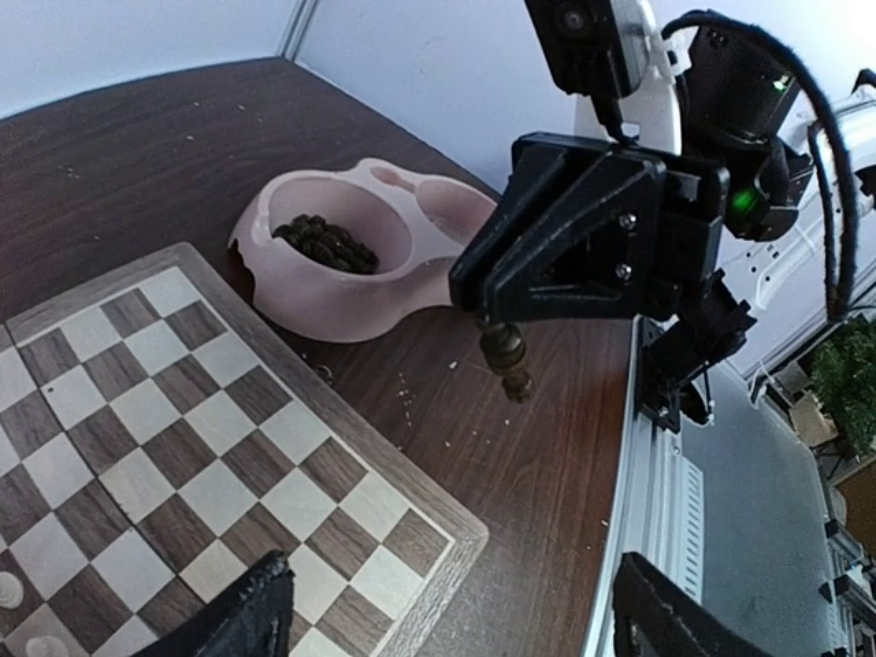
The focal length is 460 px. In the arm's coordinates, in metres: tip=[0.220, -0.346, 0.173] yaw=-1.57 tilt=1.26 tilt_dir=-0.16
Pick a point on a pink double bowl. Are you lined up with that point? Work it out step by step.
Pink double bowl: pixel (418, 219)
Going straight down, the gripper lands at: (321, 643)
Offset right in the image: about 0.013 m
Offset up in the image: about 0.331 m
Image right, in the arm's axes = (cos(yaw), sin(yaw)) = (cos(-1.57), sin(-1.57)) = (0.001, -1.000)
Image up, in the arm's axes = (-sin(yaw), cos(yaw)) = (1.000, 0.001)
Move = offset right * image right + offset up * image up = 0.013 * (0.001, -1.000) + 0.331 * (1.000, 0.001) = (0.331, -0.013) m
New position = tip + move = (0.220, -0.346) + (0.331, -0.013) = (0.551, -0.359) m
Distance to move = sqrt(0.331^2 + (-0.013)^2) = 0.331 m
Lined up (within 0.02 m)? 0.331 >= 0.02, so no
